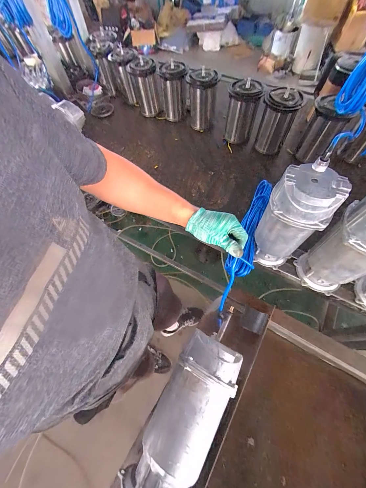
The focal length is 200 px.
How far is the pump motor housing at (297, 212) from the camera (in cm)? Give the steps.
Opposite edges: (328, 160), (257, 262)
Physical size ≈ 32.1 cm
Size in pixels = √((328 − 257)² + (262 − 160)²) = 124 px
Distance from the camera = focal length × physical size / size in pixels = 200 × 32.1 / 124 = 51.8 cm
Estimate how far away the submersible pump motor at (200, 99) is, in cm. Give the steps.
Opposite edges: (204, 66), (195, 130)
Physical size ≈ 29.7 cm
Size in pixels = √((204 − 195)² + (130 − 66)²) = 65 px
Distance from the camera = focal length × physical size / size in pixels = 200 × 29.7 / 65 = 91.4 cm
